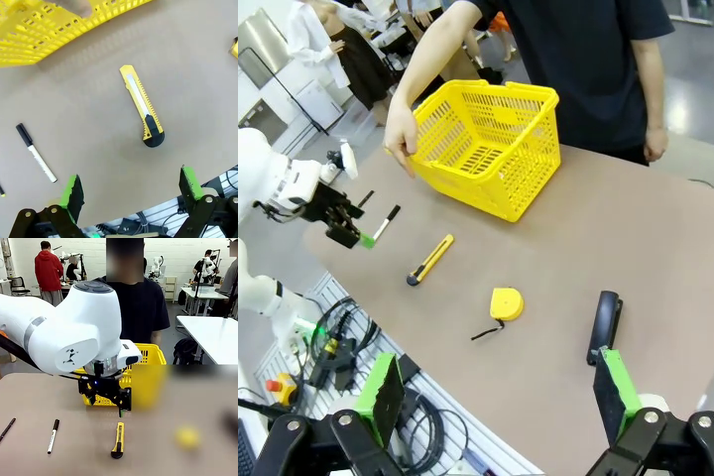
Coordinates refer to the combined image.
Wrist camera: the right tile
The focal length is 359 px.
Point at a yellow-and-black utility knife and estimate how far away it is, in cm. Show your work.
Position in the image: (430, 261)
Edges: (409, 284), (454, 237)
Size in pixels = √((454 - 409)² + (284 - 237)²) = 65 px
True size ≈ 14.4 cm
Distance from the camera = focal length · true size / size in pixels = 359 · 14.4 / 65 = 79.5 cm
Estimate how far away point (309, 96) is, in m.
3.438
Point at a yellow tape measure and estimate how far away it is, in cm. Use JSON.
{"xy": [506, 302], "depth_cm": 64.1}
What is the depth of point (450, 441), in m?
0.700
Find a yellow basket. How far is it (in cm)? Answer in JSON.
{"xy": [487, 145], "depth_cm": 93.3}
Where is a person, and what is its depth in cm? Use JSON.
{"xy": [591, 58], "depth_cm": 72.7}
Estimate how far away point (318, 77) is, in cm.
357.6
